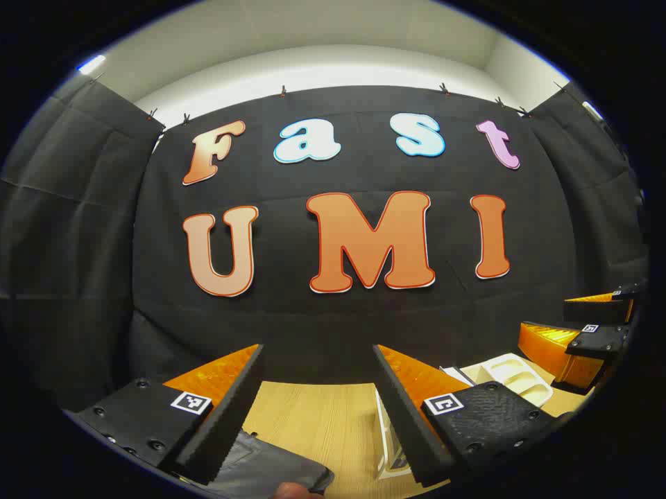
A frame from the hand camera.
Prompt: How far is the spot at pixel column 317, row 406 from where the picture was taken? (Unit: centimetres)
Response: 49.6 cm.

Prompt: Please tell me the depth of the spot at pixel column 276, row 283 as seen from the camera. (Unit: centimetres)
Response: 63.6 cm.

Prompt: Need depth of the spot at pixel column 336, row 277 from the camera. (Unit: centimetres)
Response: 62.5 cm.

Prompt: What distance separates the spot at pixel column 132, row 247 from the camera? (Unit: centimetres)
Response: 72.4 cm.

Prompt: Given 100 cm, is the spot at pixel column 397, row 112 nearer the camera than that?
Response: Yep.

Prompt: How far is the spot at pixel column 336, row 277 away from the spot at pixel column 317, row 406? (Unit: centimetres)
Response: 45.3 cm.

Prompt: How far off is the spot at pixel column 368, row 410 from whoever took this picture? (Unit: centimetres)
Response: 45.8 cm.

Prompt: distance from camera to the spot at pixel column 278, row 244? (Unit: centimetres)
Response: 64.4 cm.

